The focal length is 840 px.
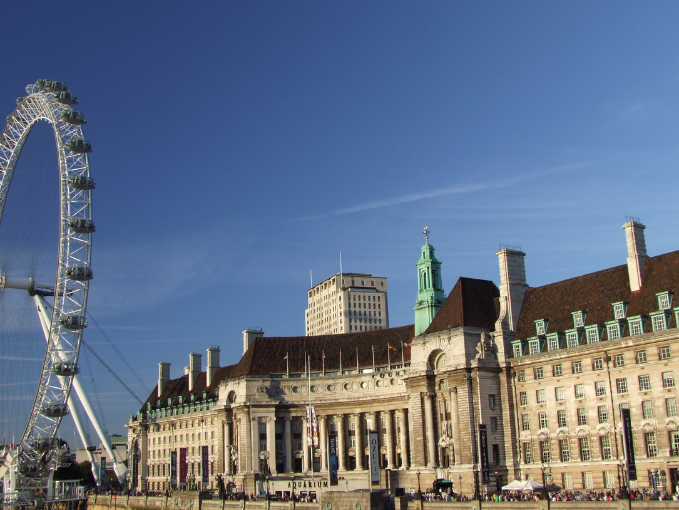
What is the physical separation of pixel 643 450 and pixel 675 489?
15.3ft

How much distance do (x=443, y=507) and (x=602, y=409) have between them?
17.9 meters

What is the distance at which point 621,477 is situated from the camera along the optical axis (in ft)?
235

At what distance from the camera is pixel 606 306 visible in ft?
259

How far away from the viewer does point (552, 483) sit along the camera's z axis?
7824 cm

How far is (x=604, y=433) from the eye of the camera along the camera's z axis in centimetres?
7400

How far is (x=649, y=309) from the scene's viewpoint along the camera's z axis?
73654 millimetres

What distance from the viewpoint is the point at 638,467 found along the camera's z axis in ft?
231

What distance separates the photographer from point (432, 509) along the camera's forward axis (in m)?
68.9

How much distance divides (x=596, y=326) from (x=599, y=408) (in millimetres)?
7645

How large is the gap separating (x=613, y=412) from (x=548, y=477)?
10.2 metres

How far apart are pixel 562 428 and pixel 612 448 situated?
5.97 m

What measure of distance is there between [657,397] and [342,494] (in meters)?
28.4

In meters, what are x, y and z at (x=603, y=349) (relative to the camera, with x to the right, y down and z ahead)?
(23.98, 8.60, 75.17)

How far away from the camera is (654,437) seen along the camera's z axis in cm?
6981

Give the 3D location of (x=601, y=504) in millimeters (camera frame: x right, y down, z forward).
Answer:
(17306, 16480, 54953)

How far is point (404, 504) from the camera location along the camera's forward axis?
7172 centimetres

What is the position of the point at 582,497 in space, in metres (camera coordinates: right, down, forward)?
(20.02, 19.91, 68.51)
